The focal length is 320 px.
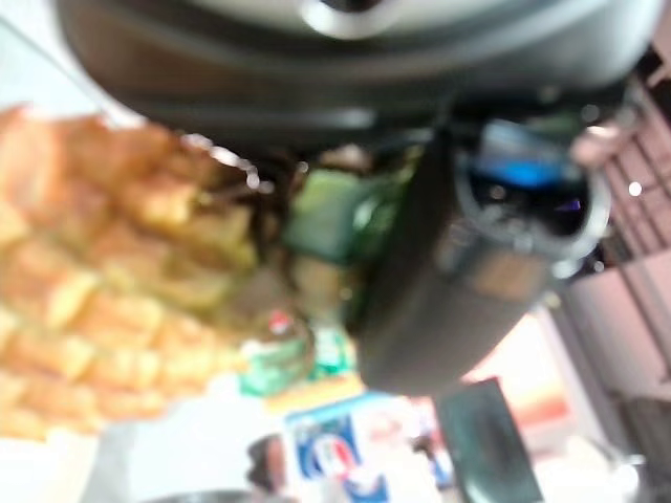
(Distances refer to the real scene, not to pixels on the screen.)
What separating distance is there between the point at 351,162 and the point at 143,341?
69mm

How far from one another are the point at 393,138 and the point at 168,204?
0.060m

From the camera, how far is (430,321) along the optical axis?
65 millimetres

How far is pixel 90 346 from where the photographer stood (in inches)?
3.00

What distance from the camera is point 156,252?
8.0 centimetres

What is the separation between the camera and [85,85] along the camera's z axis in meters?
0.270

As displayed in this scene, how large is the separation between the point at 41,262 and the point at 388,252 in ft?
0.250

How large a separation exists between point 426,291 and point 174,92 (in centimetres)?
5.4

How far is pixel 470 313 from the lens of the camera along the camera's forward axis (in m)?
0.061

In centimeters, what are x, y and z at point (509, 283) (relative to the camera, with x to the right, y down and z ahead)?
(2.7, 0.3, 5.4)

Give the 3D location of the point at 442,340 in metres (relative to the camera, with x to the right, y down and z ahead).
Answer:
(0.020, 0.016, 0.068)

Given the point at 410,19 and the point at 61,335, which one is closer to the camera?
the point at 410,19

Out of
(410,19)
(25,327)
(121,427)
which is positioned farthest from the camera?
(121,427)

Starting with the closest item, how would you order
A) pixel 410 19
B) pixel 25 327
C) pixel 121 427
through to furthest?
pixel 410 19, pixel 25 327, pixel 121 427

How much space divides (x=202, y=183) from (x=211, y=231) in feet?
0.049

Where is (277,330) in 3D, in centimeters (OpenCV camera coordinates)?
(-2.2, 2.0, 9.7)

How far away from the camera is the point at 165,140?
0.090 meters

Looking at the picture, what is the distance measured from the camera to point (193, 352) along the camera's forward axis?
0.298 feet

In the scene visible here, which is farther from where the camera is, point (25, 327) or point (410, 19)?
point (25, 327)

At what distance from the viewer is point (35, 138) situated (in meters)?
0.079

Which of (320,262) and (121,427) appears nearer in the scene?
(320,262)

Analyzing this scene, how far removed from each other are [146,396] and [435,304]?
85mm

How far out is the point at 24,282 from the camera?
6.8cm
